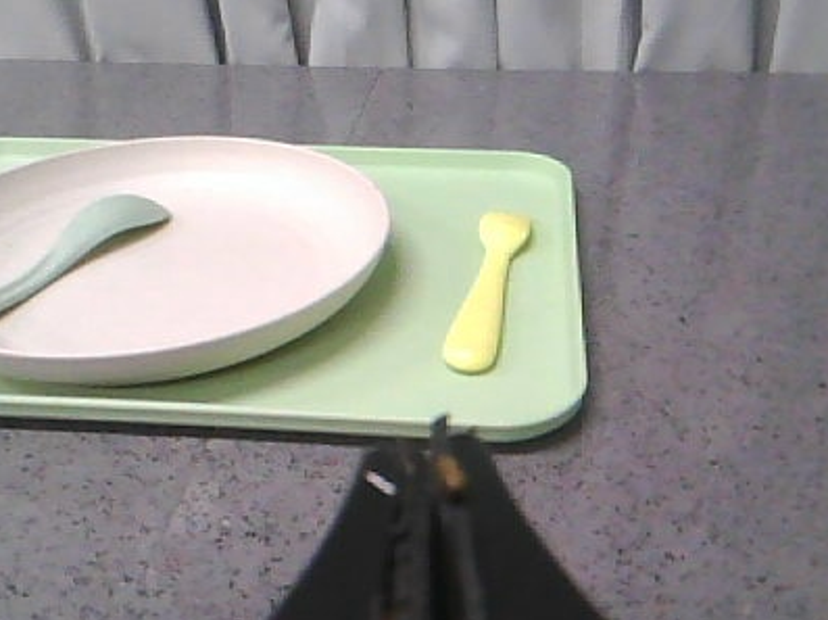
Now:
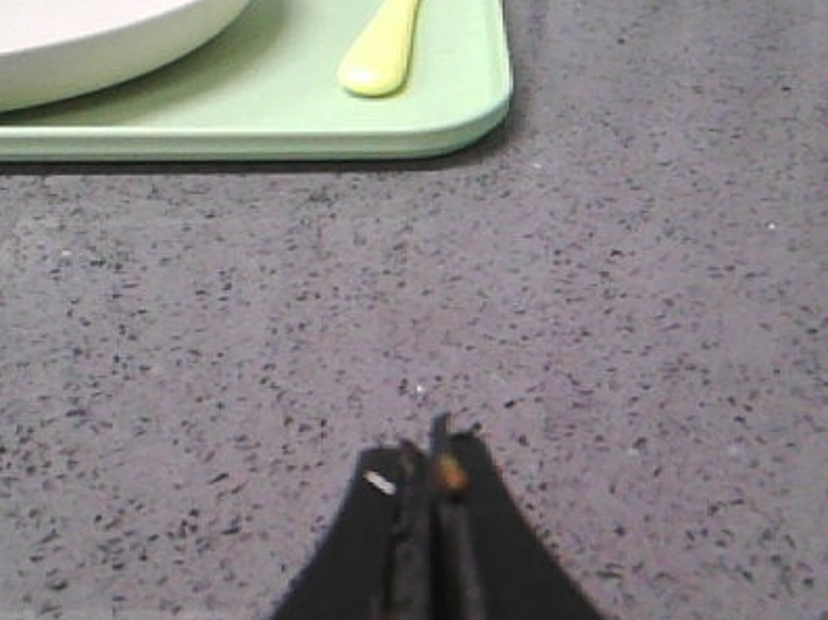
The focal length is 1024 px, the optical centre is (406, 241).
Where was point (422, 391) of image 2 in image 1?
out of view
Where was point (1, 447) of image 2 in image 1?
out of view
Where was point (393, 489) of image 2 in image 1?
on the gripper
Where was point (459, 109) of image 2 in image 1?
[543, 396]
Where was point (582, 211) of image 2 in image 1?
[642, 509]
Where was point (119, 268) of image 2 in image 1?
[268, 540]
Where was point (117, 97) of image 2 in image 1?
[260, 358]
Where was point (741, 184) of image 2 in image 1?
[776, 490]
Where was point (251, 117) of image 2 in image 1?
[369, 388]
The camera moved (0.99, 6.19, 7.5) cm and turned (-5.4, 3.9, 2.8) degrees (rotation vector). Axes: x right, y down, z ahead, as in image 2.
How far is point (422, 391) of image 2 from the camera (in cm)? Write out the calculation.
Match in image 1: out of view, so can't triangulate
Depth by eye ~ 22.3 cm
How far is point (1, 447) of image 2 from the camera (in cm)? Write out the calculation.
Match in image 1: out of view, so can't triangulate
Depth by eye ~ 21.2 cm
